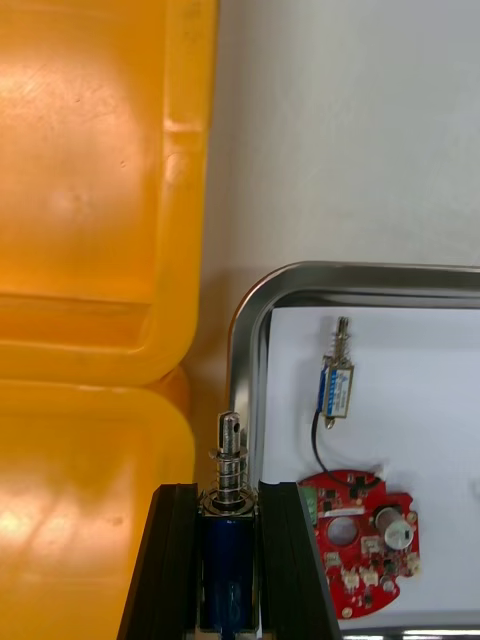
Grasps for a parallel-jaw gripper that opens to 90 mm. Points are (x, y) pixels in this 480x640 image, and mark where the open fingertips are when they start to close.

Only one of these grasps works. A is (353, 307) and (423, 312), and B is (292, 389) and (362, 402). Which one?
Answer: B

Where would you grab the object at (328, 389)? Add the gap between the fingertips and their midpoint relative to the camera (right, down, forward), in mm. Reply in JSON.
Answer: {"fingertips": [[299, 370], [365, 380]], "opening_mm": 37, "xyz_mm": [56, 36, 216]}

